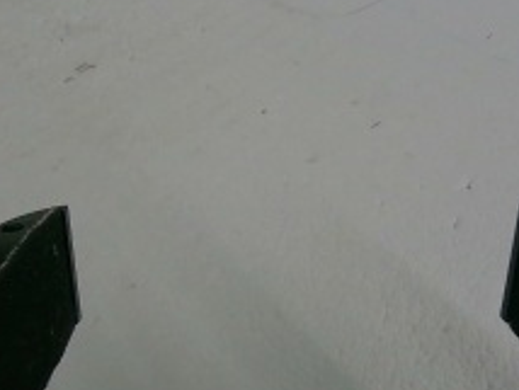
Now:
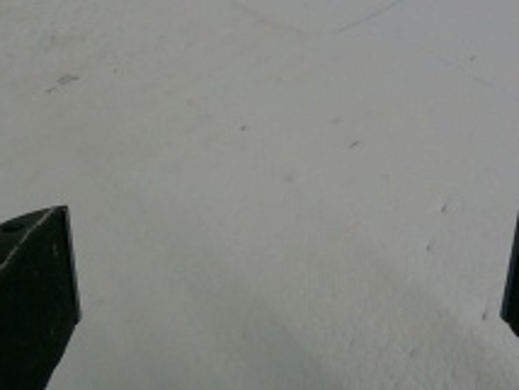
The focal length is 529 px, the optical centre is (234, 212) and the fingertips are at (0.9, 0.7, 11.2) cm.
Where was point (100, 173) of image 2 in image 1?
[123, 160]
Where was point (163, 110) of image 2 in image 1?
[182, 96]
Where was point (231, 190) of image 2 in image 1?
[255, 173]
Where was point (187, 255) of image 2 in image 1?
[213, 240]
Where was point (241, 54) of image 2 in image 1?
[257, 38]
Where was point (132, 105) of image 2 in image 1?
[151, 91]
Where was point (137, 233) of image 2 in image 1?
[162, 219]
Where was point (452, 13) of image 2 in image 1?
out of view
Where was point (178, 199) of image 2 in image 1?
[202, 184]
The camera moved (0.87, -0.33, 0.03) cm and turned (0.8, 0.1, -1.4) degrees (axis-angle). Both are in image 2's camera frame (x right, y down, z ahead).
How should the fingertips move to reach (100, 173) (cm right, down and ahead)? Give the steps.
Same point in image 1: (123, 160)
Lens distortion: small
With the camera's turn undone = (123, 160) rotated by (-0.8, -0.1, 1.4) degrees = (123, 165)
Parallax in x = 123 - 100 = 23 px
Pixels from centre = 123 - 234 = -111 px
Depth = (focal length * move right - pixels from centre * move ahead) / parallax = (529 * 0.87 - (-111) * 0.03) / 23 = (460.23 - (-3.33)) / 23 = 463.56 / 23 = 20.2 cm
Right of the camera = (x - centre x) * depth / focal length = (100 - 234) * 20.2 / 529 = -5.1 cm
Down from the camera = (y - centre y) * depth / focal length = (173 - 212) * 20.2 / 529 = -1.5 cm
Offset = (right, down, depth) - fingertips = (-5.1, -1.5, 20.2) - (0.9, 0.7, 11.2) = (-6.0, -2.2, 9.0) cm
Between the fingers? no
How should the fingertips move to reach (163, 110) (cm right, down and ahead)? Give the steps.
Same point in image 1: (182, 96)
Lens distortion: small
With the camera's turn undone = (182, 96) rotated by (-0.8, -0.1, 1.4) degrees = (184, 102)
Parallax in x = 184 - 163 = 21 px
Pixels from centre = 184 - 234 = -50 px
Depth = (focal length * move right - pixels from centre * move ahead) / parallax = (529 * 0.87 - (-50) * 0.03) / 21 = (460.23 - (-1.5)) / 21 = 461.73 / 21 = 22.0 cm
Right of the camera = (x - centre x) * depth / focal length = (163 - 234) * 22.0 / 529 = -3.0 cm
Down from the camera = (y - centre y) * depth / focal length = (110 - 212) * 22.0 / 529 = -4.2 cm
Offset = (right, down, depth) - fingertips = (-3.0, -4.2, 22.0) - (0.9, 0.7, 11.2) = (-3.9, -4.9, 10.8) cm
Between the fingers? no
